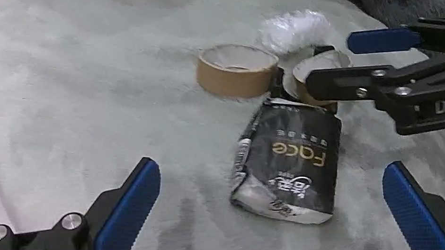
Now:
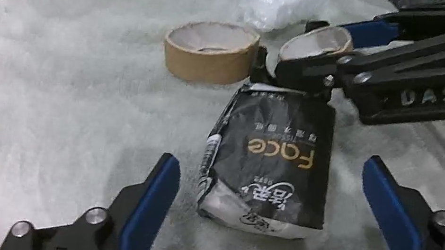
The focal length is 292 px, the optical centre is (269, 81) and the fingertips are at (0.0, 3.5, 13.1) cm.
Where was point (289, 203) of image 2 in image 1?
[307, 192]
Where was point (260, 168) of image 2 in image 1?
[283, 165]
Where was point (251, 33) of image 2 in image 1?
[270, 56]
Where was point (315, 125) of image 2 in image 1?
[325, 133]
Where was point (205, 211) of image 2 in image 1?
[237, 201]
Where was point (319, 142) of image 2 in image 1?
[329, 146]
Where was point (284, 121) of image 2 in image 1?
[301, 129]
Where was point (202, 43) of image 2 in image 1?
[227, 62]
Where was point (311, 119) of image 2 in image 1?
[322, 127]
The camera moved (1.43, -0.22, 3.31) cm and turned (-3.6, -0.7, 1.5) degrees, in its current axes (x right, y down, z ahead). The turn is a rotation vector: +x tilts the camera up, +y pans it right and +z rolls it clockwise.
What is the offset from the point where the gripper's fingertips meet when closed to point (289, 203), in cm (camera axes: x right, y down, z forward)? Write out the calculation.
In image 1: (307, 192)
Lens distortion: small
Without the rotation = (307, 192) rotated by (3.6, 0.7, -1.5) degrees = (312, 171)
Shift in y = 171 - 203 = -32 px
Pixels from centre = 171 - 81 = 90 px
Depth = (focal length * move down - pixels from centre * move ahead) / shift = (292 * (-0.22) - 90 * 3.31) / (-32) = (-64.24 - 297.9) / (-32) = -362.14 / (-32) = 11.3 cm
Right of the camera: about 0.8 cm
Down from the camera: about 5.1 cm
Offset = (right, down, depth) - fingertips = (0.8, 5.1, 11.3) - (0.0, 3.5, 13.1) = (0.8, 1.6, -1.8) cm
Between the fingers? maybe
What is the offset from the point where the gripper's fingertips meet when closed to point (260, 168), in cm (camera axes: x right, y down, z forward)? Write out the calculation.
In image 1: (283, 165)
Lens distortion: small
Without the rotation = (283, 165) rotated by (3.6, 0.7, -1.5) degrees = (288, 145)
Shift in x = 288 - 260 = 28 px
Pixels from centre = 288 - 269 = 19 px
Depth = (focal length * move right - pixels from centre * move ahead) / shift = (292 * 1.43 - 19 * 3.31) / 28 = (417.56 - 62.89) / 28 = 354.67 / 28 = 12.7 cm
Right of the camera = (x - centre x) * depth / focal length = (260 - 269) * 12.7 / 292 = -0.4 cm
Down from the camera = (y - centre y) * depth / focal length = (168 - 81) * 12.7 / 292 = 3.8 cm
Offset = (right, down, depth) - fingertips = (-0.4, 3.8, 12.7) - (0.0, 3.5, 13.1) = (-0.4, 0.3, -0.4) cm
Between the fingers? yes
